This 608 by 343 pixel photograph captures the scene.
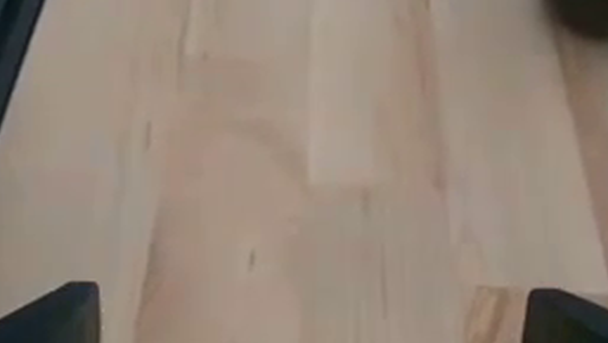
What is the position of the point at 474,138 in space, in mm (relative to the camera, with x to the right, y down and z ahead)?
(57, -11, 266)

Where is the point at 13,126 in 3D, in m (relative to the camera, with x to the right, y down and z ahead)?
(-0.098, -0.015, 0.254)

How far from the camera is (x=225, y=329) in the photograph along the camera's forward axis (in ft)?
0.703

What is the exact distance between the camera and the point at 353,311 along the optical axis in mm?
221

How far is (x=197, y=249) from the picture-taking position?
0.230 m

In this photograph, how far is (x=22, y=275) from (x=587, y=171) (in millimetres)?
183

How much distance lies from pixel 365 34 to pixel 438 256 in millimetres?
99

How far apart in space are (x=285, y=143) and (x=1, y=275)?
99 mm

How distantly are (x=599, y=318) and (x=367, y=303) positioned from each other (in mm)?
132

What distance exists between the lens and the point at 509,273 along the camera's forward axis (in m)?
0.234

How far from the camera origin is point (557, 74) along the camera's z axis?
0.947ft

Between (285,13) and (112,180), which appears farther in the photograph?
(285,13)

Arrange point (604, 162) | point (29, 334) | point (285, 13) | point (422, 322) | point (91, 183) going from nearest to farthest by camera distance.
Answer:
point (29, 334), point (422, 322), point (91, 183), point (604, 162), point (285, 13)

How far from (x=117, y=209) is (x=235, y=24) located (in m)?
0.093

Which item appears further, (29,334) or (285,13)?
(285,13)

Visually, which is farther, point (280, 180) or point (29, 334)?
point (280, 180)

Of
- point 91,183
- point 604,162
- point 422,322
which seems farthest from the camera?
point 604,162

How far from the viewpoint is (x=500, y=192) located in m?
0.252

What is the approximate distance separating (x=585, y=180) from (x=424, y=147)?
53 mm

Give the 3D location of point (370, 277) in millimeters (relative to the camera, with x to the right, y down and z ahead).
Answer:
(19, 32, 229)

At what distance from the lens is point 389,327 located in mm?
219

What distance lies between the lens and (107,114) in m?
0.260

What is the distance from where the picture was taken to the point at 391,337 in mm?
217
